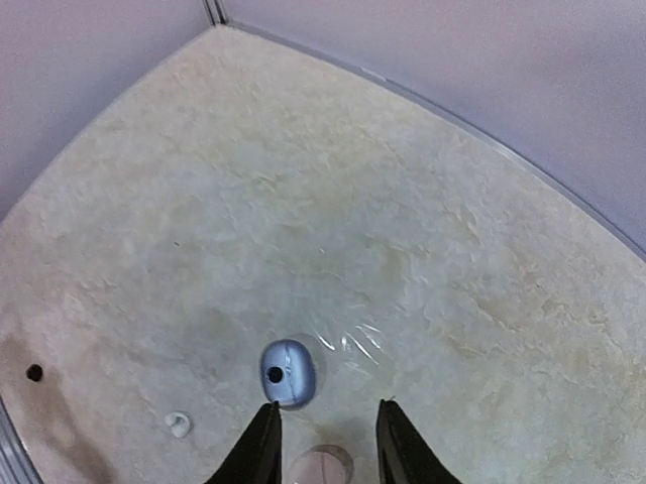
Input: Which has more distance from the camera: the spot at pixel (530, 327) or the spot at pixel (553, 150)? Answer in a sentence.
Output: It would be the spot at pixel (553, 150).
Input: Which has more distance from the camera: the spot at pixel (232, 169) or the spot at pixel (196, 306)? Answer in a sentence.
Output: It would be the spot at pixel (232, 169).
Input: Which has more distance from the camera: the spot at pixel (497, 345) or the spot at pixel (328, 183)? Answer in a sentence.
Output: It would be the spot at pixel (328, 183).
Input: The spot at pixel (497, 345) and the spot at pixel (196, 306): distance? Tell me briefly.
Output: 30.5 centimeters
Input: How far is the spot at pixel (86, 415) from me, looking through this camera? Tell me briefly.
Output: Estimated at 29.2 centimeters.
